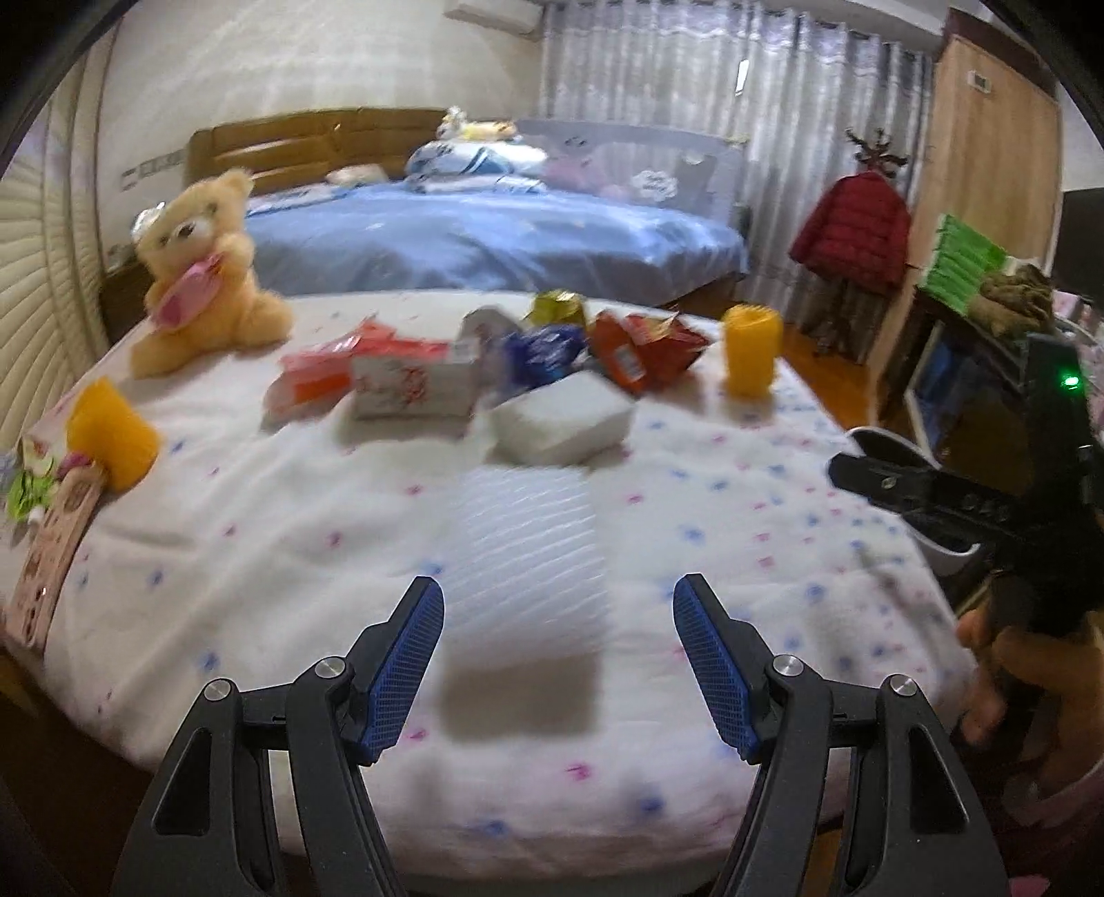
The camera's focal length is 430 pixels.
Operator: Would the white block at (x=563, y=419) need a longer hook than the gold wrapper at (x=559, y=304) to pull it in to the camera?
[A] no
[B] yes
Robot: [A] no
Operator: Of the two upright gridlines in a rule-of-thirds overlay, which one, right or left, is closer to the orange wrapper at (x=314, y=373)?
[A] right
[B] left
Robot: [B] left
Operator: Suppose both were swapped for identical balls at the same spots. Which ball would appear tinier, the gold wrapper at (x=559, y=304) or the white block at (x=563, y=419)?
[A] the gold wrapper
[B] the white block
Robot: [A] the gold wrapper
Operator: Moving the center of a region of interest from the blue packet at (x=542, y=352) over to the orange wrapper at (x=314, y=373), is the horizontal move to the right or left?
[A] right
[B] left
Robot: [B] left
